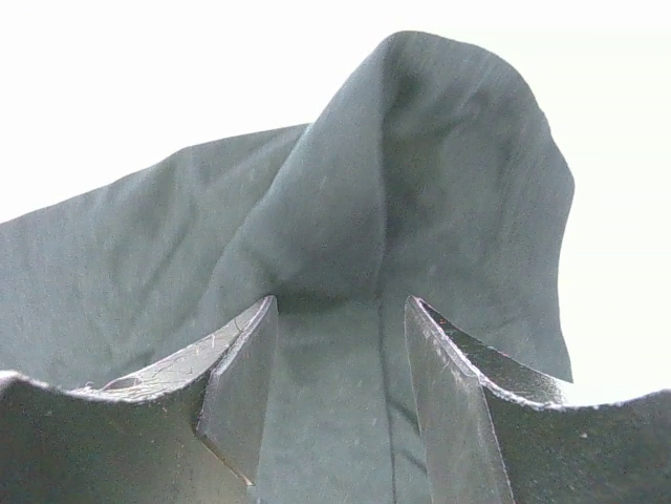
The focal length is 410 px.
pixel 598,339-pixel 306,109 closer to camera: pixel 306,109
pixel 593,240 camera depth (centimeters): 16.6
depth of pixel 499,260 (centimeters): 16.1
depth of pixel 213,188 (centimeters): 16.3
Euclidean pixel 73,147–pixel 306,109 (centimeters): 9.9
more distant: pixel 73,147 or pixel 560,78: pixel 73,147
